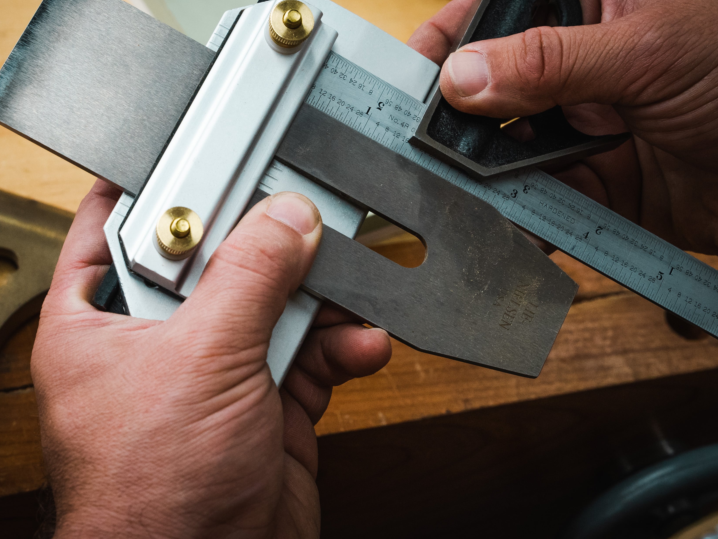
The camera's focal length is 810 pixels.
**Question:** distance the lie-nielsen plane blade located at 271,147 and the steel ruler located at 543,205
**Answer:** 8.8 cm.

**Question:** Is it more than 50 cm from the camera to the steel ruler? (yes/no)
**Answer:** No.

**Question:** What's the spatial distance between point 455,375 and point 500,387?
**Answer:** 1.8 cm.

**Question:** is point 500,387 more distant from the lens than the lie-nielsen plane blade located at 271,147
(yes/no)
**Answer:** Yes.

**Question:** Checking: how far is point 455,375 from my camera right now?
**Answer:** 30.9 cm.

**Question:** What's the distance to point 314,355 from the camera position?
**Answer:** 27.6 cm.

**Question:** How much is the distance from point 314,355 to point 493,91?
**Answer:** 10.5 cm.

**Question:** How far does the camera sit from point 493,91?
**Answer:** 24.7 cm.

